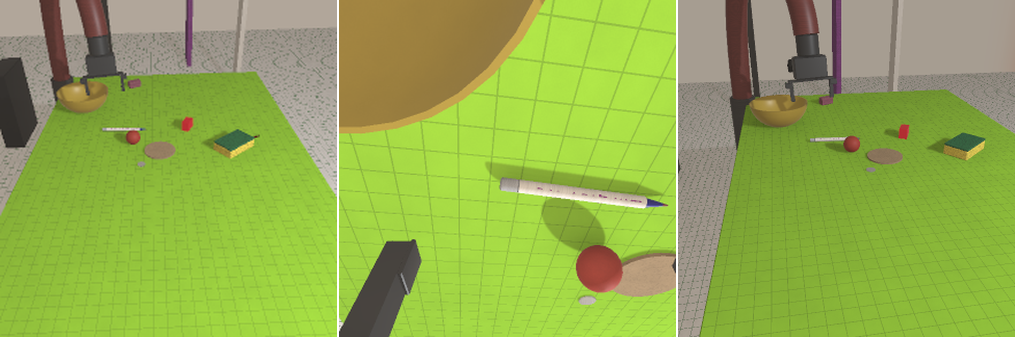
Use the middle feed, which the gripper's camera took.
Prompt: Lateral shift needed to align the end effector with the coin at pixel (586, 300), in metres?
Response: My estimate is 0.070 m right.

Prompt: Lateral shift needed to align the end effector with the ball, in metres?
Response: My estimate is 0.057 m right.

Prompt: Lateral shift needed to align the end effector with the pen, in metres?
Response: My estimate is 0.032 m right.

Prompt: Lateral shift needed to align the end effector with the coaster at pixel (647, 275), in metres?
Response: My estimate is 0.128 m right.

